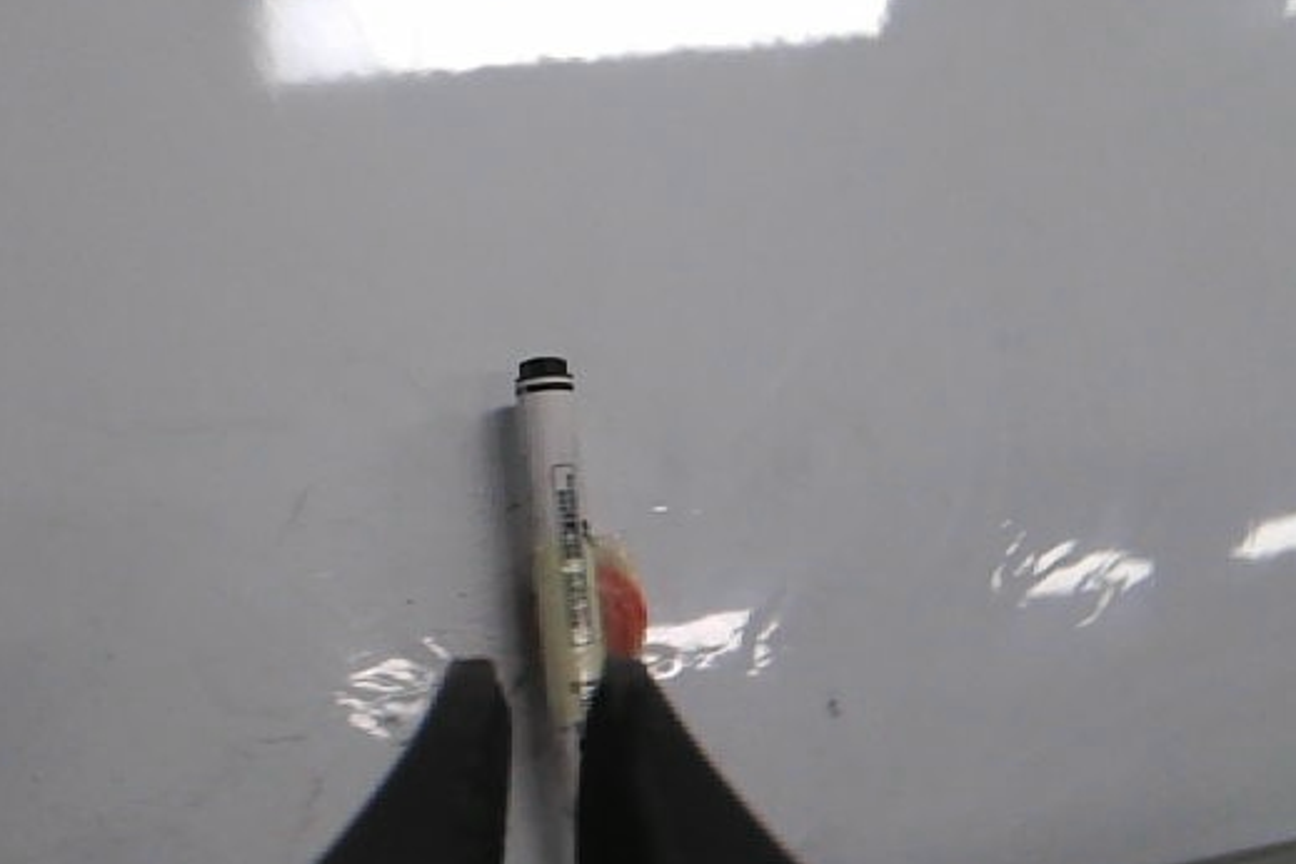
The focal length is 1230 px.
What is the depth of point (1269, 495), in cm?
37.3
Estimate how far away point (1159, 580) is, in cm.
35.9
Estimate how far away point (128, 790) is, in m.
0.284
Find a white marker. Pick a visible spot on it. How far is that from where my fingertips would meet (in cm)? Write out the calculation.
Where the fingertips would meet: pixel (544, 747), depth ≈ 11.6 cm
White marker: pixel (560, 545), depth ≈ 30.2 cm
Forward = object depth − fingertip depth = 30.2 − 11.6 = 18.6 cm
Right of the fingertips ≈ 0.3 cm
Down from the fingertips ≈ 0.3 cm
Distance = √(forward² + right² + down²) = √(18.6² + 0.3² + 0.3²) = 18.6 cm
